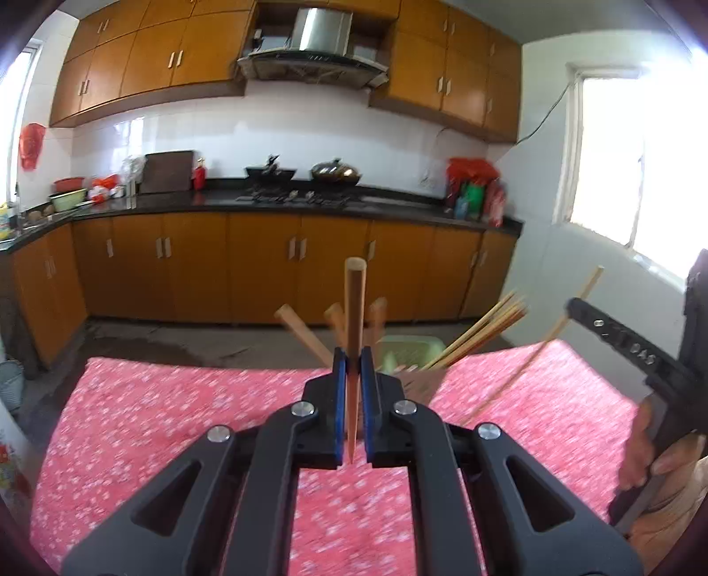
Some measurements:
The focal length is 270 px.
distance camera the pale green utensil holder at (x=409, y=355)
No need to be exact. Write numbers in words.
Thirty-seven centimetres
What's the as-the-crow-flies distance from the pale green utensil holder at (x=409, y=355) to the wooden chopstick at (x=354, y=310)? No need to be exact. Write numbers in words.
Twenty-nine centimetres
How far from the camera would you say the wooden chopstick at (x=354, y=310) is? No need to be exact. Write numbers in words.
Ten centimetres
